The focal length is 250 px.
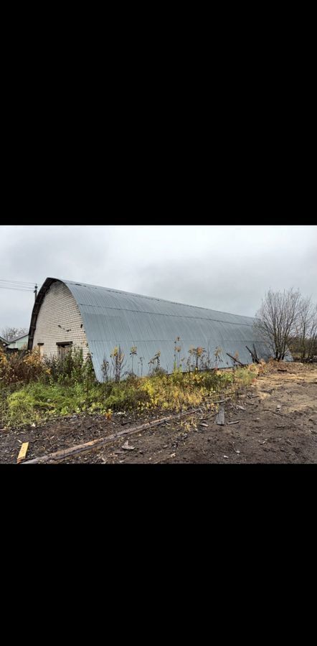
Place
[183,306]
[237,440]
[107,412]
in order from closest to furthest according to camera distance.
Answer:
1. [237,440]
2. [107,412]
3. [183,306]

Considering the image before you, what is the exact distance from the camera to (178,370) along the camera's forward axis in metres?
7.83

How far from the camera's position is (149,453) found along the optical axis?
3041 mm

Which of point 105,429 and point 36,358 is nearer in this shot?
point 105,429

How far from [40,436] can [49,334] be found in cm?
776

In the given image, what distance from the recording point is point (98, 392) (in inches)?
216

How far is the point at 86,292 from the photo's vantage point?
29.2 feet

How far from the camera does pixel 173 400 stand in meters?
5.14

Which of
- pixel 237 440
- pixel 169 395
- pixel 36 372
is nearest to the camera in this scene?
pixel 237 440

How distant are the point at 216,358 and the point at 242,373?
123 centimetres

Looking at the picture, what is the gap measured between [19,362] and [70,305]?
307cm

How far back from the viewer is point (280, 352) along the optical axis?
44.1 feet

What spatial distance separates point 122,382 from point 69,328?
4.01 m

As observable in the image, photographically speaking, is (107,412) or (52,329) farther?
(52,329)

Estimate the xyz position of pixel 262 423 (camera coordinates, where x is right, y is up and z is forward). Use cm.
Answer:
(172, -165, 418)

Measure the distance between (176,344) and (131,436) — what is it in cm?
612

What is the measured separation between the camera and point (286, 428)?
12.8 ft

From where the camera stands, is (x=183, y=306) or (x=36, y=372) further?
(x=183, y=306)

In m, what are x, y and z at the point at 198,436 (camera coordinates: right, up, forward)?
(0.55, -1.57, 3.51)

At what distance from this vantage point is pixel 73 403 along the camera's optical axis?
4.93 m

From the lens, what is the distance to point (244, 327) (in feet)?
48.2

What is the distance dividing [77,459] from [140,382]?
3.38m

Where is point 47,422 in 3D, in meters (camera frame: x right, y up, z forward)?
(-1.84, -1.65, 4.21)
